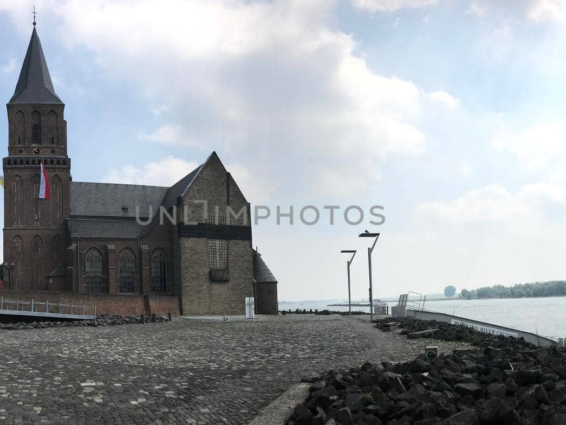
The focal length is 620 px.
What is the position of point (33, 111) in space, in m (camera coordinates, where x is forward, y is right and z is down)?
(56.75, -23.03, -9.28)

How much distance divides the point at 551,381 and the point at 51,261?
51385 mm

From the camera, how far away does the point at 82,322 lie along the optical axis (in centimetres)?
3337

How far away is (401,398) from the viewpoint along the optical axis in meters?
9.32

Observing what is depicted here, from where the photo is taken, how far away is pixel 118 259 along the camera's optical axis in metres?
53.7

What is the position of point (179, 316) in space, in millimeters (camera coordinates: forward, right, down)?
(47595, -7954, 8009)

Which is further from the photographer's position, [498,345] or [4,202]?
[4,202]

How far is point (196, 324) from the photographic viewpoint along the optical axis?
108 ft

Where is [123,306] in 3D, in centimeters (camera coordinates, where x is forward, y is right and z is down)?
(4136, -1070, 630)

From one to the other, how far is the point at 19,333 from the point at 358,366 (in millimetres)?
16484

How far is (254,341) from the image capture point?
73.6 feet

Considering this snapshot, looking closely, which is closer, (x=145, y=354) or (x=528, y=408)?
(x=528, y=408)

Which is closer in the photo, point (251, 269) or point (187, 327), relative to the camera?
point (187, 327)

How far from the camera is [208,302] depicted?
5291cm

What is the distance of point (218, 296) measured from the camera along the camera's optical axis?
53381mm

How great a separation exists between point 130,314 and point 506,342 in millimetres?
29570

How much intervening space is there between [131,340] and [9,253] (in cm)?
3596

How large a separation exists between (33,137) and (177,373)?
48.2 metres

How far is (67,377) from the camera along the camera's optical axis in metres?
13.2

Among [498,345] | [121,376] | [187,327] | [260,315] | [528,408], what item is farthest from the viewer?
[260,315]

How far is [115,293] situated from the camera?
168ft

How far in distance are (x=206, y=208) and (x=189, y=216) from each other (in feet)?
5.81

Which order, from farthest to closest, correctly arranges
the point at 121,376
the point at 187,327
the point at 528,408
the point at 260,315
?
the point at 260,315 → the point at 187,327 → the point at 121,376 → the point at 528,408
